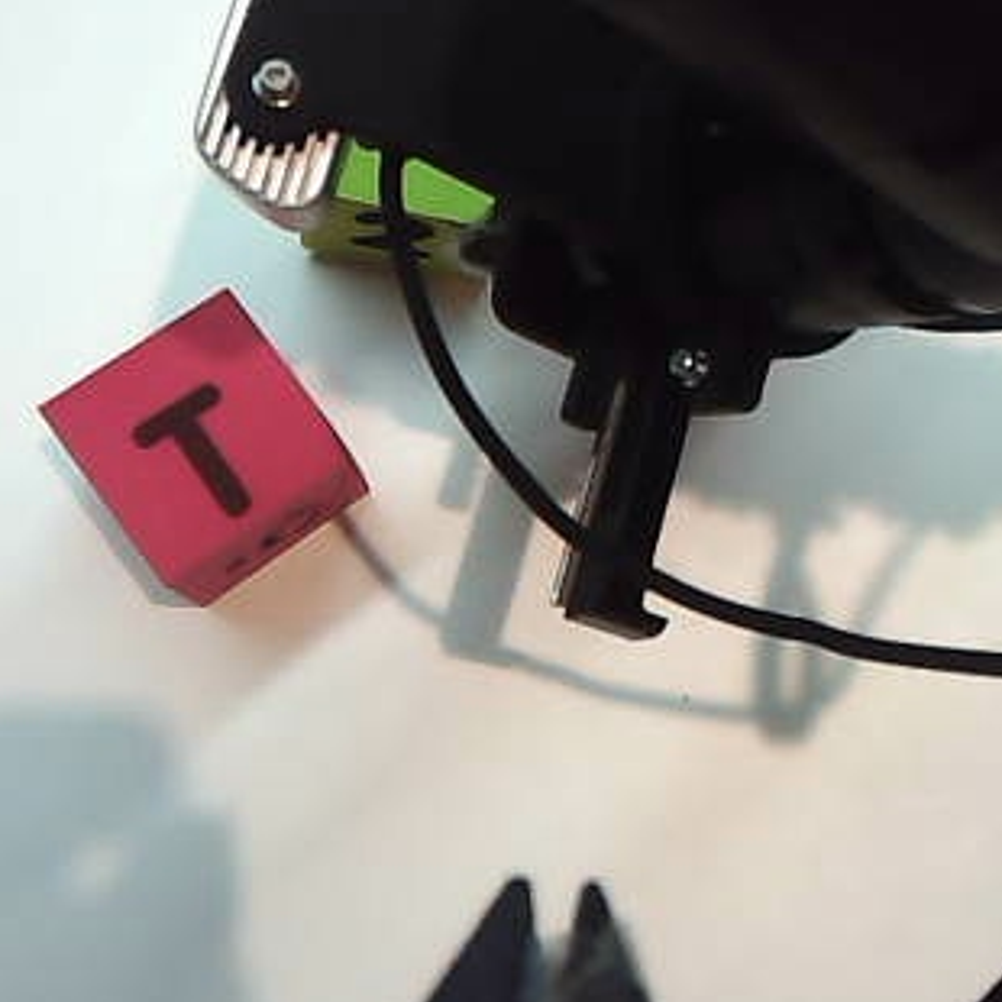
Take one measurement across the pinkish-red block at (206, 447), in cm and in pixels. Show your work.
Actual span ≈ 4.9 cm
Opposite edges: (113, 512), (299, 383)
Apparent span = sqrt((299 - 113)^2 + (512 - 383)^2) = 226 px
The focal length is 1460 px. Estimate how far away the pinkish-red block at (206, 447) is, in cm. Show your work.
Depth = focal length * actual span / apparent span = 1460 * 4.9 / 226 = 31.7 cm
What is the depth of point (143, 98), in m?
0.407
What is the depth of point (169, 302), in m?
0.394
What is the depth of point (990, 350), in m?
0.419
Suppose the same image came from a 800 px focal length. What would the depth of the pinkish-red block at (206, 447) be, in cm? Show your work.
Depth = focal length * actual span / apparent span = 800 * 4.9 / 226 = 17.3 cm
